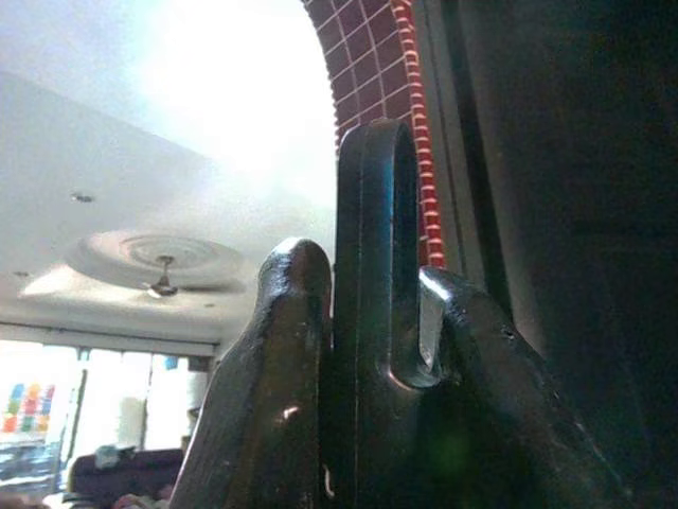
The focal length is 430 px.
Compute the depth of the point at (284, 279) in camera coordinates. Roughly is fine. Tell me briefly.

Approximately 0.07 m.

Compute the depth of the point at (404, 172) in camera coordinates. Roughly is fine. Tell me briefly.

Approximately 0.09 m.

Compute the depth of the point at (428, 276) in camera coordinates. Roughly is fine. Tell me briefly.

Approximately 0.09 m.

Compute the depth of the point at (387, 387) in camera coordinates. Roughly is fine. Tell me briefly.

Approximately 0.07 m.

Compute the depth of the point at (409, 216) in camera coordinates. Roughly is fine. Tell me briefly.

Approximately 0.09 m.

Compute the depth of the point at (306, 409) in camera coordinates. Roughly is fine. Tell me briefly.

Approximately 0.06 m.

Estimate the distance from the camera to the point at (487, 337). Roughly is fine. Answer in a sentence.

I'd estimate 0.07 m.

